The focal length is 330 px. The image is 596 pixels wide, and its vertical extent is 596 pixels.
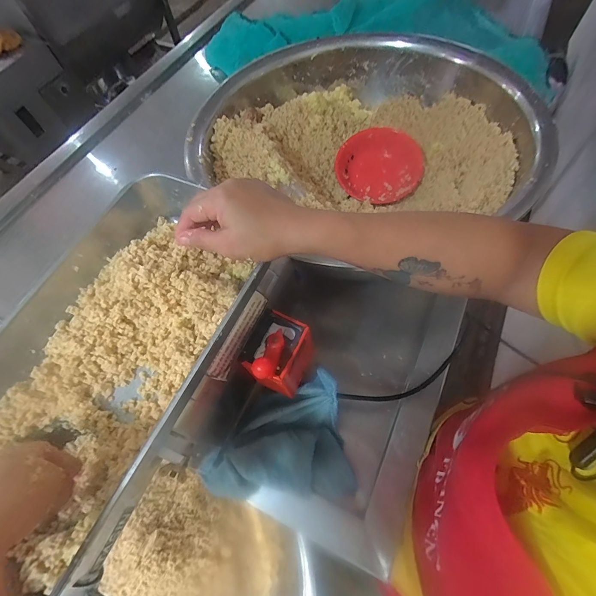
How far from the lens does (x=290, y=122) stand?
70.1 centimetres

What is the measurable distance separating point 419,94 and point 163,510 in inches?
40.99

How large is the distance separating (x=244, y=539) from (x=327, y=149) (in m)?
0.83

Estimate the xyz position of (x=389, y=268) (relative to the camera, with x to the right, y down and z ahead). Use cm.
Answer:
(8.8, -2.9, 32.2)

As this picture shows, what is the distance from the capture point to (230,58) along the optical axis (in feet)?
3.28

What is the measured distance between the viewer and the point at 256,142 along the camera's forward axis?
24.51 inches

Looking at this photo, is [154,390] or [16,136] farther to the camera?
[16,136]

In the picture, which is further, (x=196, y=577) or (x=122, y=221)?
(x=196, y=577)

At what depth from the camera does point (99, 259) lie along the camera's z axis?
379mm

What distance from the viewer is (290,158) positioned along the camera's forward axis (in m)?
0.70

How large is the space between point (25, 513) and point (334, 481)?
353 mm

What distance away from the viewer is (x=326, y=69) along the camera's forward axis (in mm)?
770

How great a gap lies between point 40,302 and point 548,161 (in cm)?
67.7

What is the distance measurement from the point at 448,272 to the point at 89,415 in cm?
37.0

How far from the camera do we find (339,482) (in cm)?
46.1

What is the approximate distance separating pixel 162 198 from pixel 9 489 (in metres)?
0.32

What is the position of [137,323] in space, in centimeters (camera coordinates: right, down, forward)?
(-17.2, 2.7, 35.9)

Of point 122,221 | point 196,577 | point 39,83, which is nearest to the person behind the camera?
point 122,221

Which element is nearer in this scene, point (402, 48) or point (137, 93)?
point (402, 48)

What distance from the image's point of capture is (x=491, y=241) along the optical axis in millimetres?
302

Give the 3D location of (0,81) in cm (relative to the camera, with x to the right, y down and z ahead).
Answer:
(-130.4, -95.0, 146.2)

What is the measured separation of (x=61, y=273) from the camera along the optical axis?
35.5 cm

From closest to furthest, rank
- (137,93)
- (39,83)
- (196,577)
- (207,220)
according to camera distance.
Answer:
(207,220)
(196,577)
(137,93)
(39,83)
